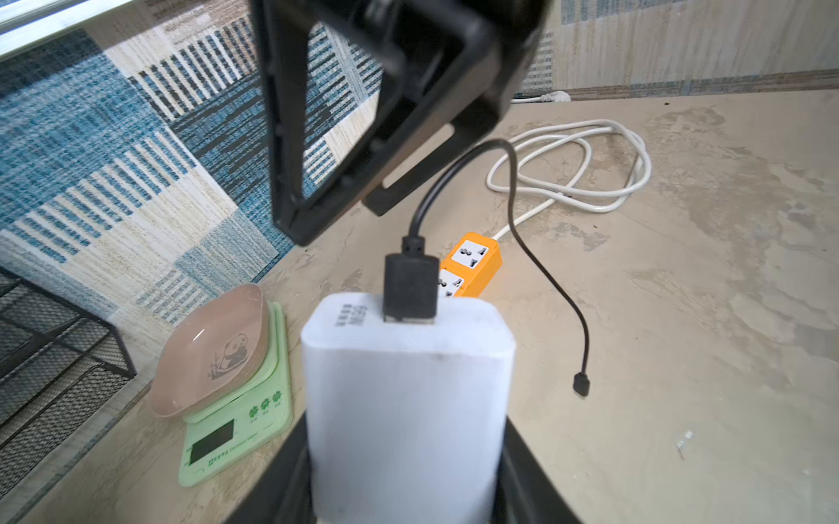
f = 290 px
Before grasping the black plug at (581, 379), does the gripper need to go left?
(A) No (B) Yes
A
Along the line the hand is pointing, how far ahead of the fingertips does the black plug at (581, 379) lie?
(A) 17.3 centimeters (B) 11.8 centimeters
B
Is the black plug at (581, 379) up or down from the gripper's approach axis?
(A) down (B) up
A
